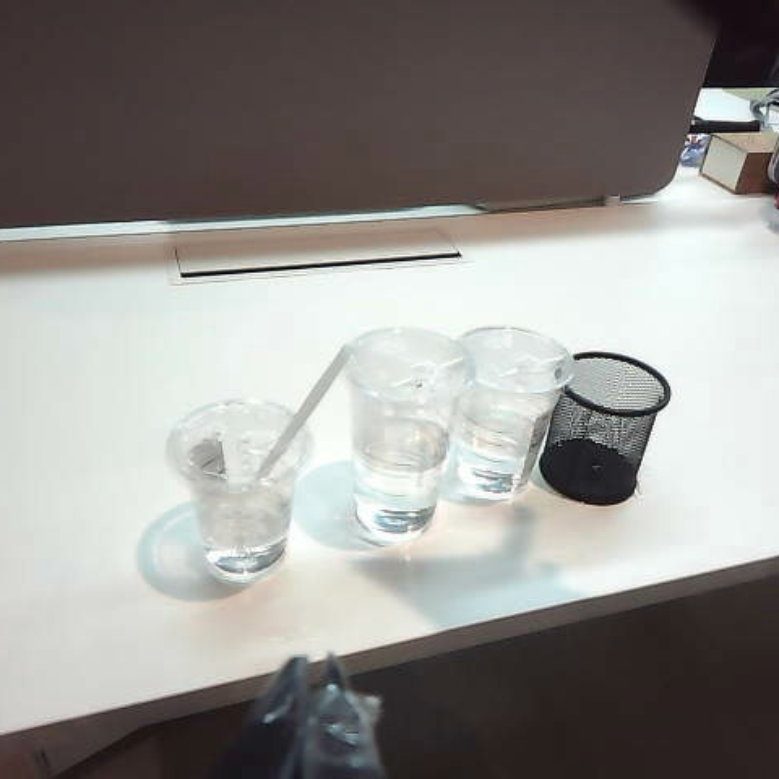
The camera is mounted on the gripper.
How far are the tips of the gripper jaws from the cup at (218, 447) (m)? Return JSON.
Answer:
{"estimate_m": 0.429}
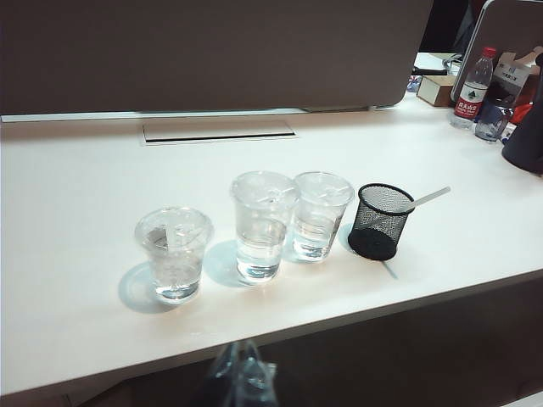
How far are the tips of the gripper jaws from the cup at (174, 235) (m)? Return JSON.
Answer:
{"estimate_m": 0.431}
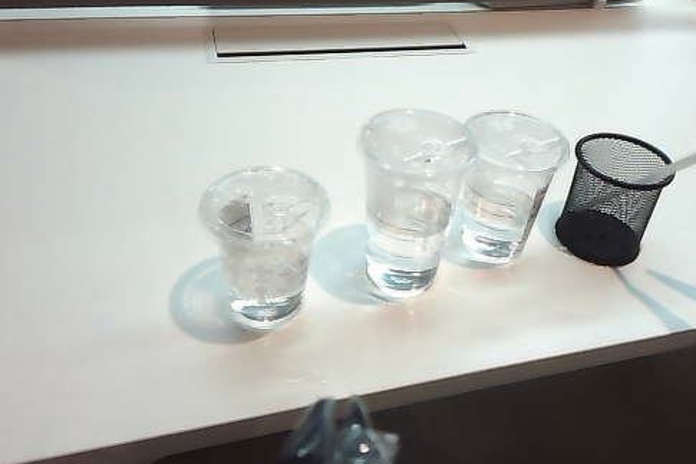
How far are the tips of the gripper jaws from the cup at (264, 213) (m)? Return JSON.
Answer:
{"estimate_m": 0.428}
